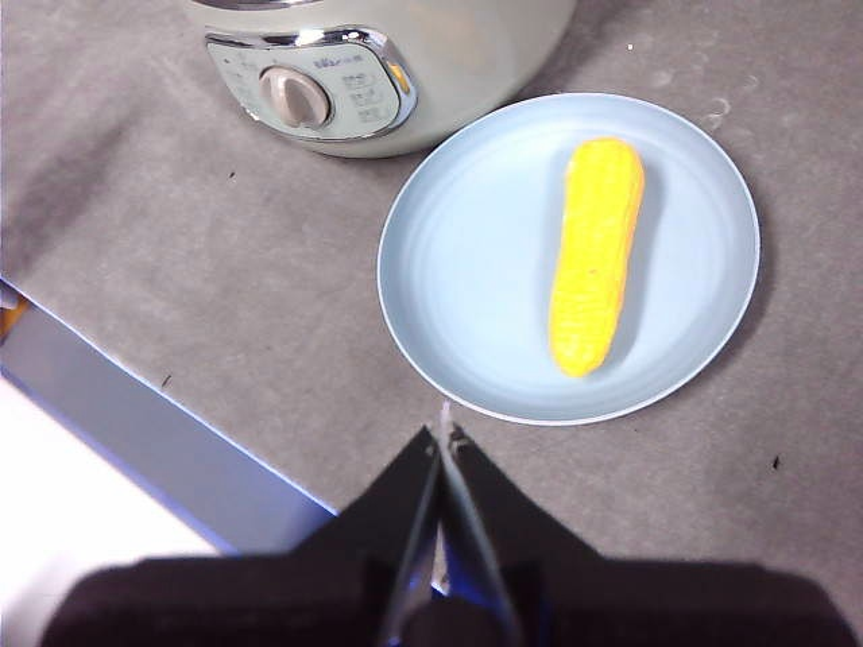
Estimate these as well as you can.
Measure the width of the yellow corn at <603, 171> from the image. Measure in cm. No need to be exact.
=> Best guess: 3 cm.
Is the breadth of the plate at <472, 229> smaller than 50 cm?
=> Yes.
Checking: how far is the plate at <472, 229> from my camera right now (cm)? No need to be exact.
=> Estimated at 37 cm.
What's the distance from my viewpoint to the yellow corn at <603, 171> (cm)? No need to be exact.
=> The camera is 32 cm from the yellow corn at <603, 171>.
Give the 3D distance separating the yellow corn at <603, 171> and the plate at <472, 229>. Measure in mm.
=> I get 85 mm.
